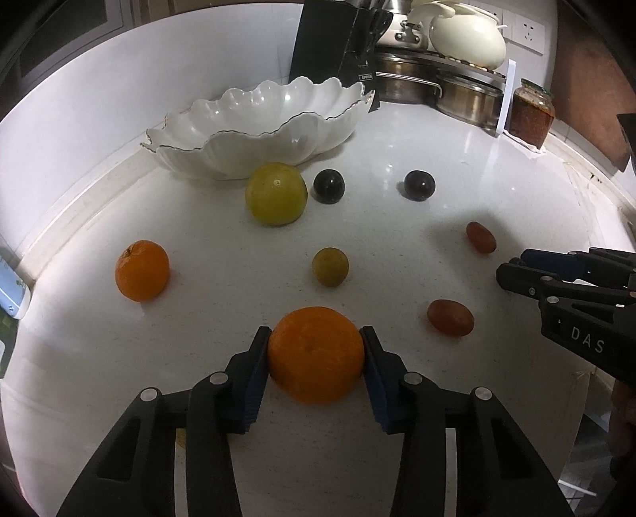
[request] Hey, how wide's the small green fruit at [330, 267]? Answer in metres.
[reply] 0.022
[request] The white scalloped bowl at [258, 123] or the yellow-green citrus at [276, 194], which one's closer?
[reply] yellow-green citrus
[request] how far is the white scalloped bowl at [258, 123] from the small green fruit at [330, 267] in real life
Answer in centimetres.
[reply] 30.5
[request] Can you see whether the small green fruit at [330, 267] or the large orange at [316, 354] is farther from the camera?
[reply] small green fruit
